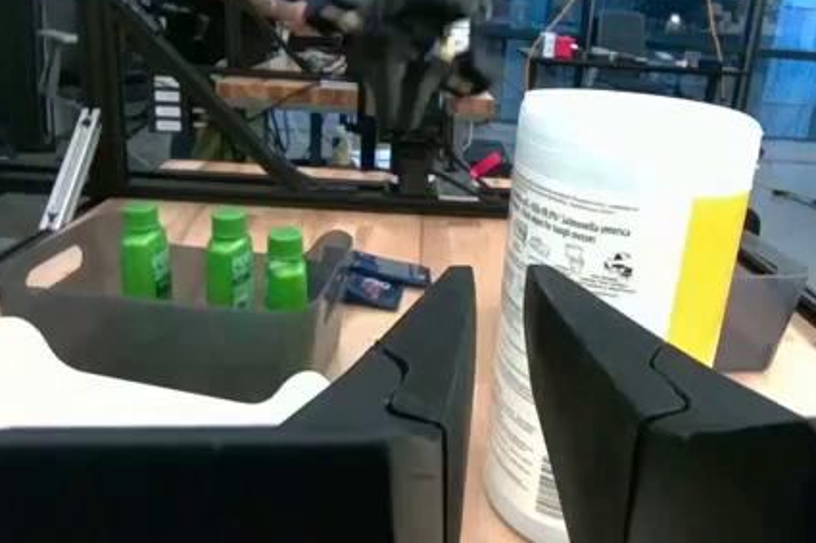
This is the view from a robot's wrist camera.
Do we move right or left to line up with the white cylinder at column 636, row 162? Answer in a sentence.
The answer is right.
Is the tool tip left of the green bottle at column 144, row 244?
No
